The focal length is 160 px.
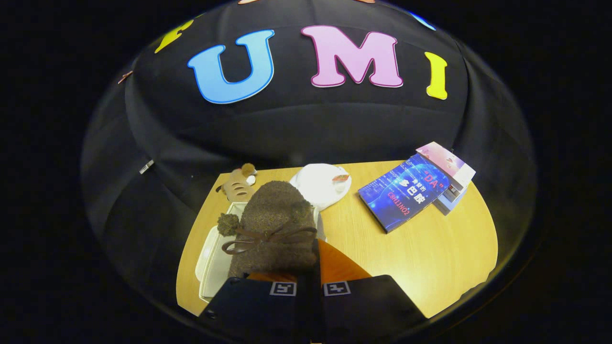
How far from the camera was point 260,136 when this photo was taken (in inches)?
22.77

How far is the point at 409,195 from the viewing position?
370 mm

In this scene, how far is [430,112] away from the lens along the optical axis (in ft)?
1.649

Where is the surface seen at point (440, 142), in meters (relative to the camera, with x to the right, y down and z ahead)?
(0.733, -0.229, 0.631)

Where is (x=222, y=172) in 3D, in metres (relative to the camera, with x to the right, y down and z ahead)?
(-0.447, -0.032, 0.709)

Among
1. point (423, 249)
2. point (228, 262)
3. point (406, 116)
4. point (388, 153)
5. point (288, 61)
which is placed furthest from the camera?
point (388, 153)

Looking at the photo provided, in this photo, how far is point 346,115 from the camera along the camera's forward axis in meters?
0.525

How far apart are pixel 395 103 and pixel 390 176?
0.345m

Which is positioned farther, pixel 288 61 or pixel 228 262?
pixel 288 61

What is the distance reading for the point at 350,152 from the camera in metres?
0.649

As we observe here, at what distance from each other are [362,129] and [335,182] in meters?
0.330

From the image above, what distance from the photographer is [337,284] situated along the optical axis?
0.067m

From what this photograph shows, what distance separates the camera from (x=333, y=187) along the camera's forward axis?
1.288 ft

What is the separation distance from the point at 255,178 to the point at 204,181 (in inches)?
15.57

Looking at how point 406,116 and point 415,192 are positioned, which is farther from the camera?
point 406,116

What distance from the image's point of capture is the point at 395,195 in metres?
0.390

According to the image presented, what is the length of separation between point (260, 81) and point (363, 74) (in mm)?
349
